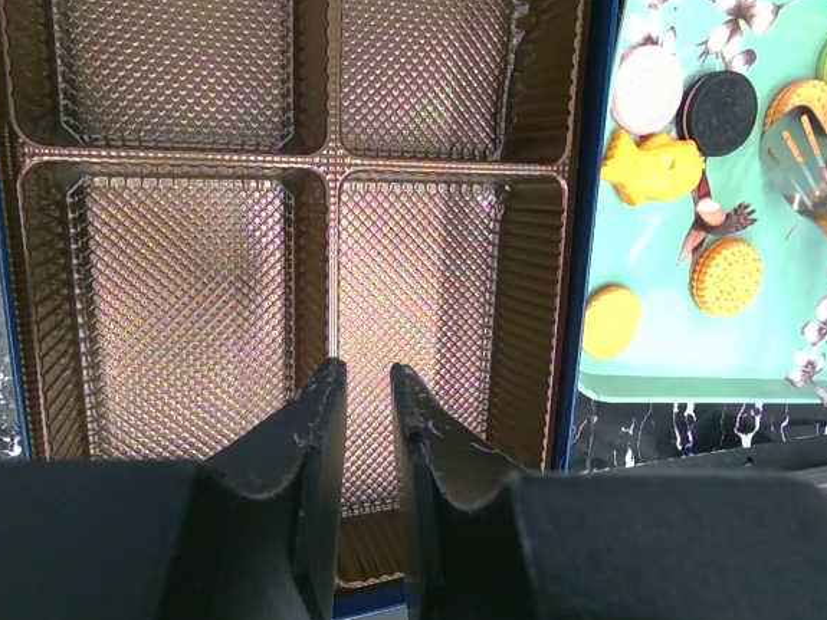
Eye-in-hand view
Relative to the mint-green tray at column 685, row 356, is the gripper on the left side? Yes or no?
Yes.
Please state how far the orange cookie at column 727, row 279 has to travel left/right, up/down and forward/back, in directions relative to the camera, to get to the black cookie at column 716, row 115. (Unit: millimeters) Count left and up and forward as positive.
(26, 88, -34)
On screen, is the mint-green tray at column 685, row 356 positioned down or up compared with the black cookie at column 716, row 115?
down
